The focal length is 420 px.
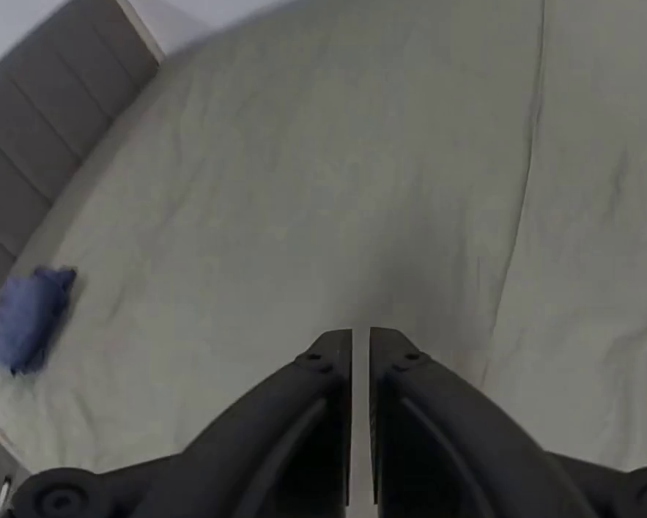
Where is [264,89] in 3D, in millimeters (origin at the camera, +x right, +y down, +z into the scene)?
(-111, -305, 708)

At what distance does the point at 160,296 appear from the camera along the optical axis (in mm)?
515

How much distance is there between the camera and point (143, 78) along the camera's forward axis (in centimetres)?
116.0

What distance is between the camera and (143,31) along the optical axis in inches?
45.33

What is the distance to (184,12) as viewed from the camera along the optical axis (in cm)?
109.7

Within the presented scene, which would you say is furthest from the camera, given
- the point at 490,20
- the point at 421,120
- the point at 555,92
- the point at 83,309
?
the point at 83,309

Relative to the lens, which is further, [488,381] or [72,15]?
[72,15]

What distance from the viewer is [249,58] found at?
835mm

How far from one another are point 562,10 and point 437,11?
0.222m

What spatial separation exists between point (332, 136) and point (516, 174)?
256 mm

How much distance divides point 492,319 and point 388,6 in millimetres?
662

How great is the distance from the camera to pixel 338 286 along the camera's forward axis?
0.401 meters

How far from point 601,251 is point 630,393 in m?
0.120

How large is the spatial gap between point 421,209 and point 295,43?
55.6 cm

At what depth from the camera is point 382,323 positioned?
359 millimetres

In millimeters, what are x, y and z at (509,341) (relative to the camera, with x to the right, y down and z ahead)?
(140, 68, 298)

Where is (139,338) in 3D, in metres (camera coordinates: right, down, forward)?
(-0.227, 0.107, 0.489)

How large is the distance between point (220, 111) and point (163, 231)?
28.1 centimetres

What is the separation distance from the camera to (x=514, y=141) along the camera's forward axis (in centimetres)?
39.1

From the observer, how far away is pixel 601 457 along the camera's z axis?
0.222 metres

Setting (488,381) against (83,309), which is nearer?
(488,381)

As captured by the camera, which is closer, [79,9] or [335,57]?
[335,57]

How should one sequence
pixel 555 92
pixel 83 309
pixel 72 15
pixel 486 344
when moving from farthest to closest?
1. pixel 72 15
2. pixel 83 309
3. pixel 555 92
4. pixel 486 344
